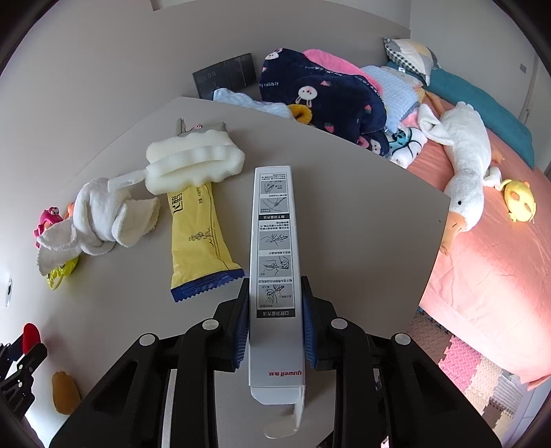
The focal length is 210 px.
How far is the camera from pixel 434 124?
55.6cm

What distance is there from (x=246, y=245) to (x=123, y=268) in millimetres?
113

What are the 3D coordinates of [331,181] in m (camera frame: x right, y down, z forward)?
(0.048, -0.042, 0.172)

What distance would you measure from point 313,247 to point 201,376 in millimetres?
109

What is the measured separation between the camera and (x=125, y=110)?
0.28 m

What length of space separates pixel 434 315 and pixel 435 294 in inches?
6.50

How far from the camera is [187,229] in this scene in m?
0.13

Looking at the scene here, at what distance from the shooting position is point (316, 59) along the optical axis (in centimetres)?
36.3

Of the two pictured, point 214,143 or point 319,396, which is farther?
point 214,143

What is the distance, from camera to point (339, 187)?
16.8cm

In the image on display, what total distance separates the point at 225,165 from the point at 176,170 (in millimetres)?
39

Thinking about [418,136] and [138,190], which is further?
[418,136]

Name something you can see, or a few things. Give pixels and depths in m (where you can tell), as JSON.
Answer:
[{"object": "goose plush", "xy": [465, 165]}, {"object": "bed", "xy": [482, 276]}, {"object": "long white carton", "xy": [276, 241], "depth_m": 0.119}, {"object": "white foam sponge", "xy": [193, 165], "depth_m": 0.148}, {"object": "yellow snack wrapper", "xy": [196, 234], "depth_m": 0.131}]

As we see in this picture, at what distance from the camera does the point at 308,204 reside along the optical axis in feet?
0.53

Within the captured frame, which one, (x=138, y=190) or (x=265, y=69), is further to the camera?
(x=265, y=69)

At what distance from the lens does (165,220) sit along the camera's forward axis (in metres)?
0.17

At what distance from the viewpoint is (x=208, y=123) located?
0.25 meters

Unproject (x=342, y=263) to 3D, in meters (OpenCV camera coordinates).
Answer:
(0.044, 0.021, 0.134)
